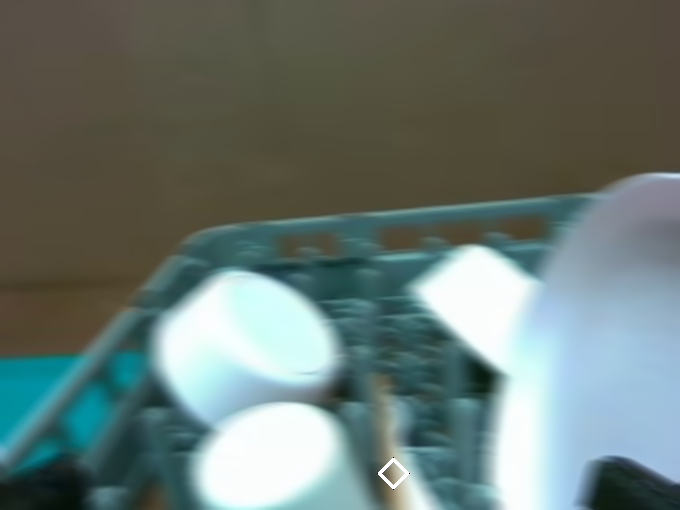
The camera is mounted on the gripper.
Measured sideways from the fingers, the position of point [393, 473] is 2.7 cm right.
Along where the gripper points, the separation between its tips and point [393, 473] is 13.9 cm.
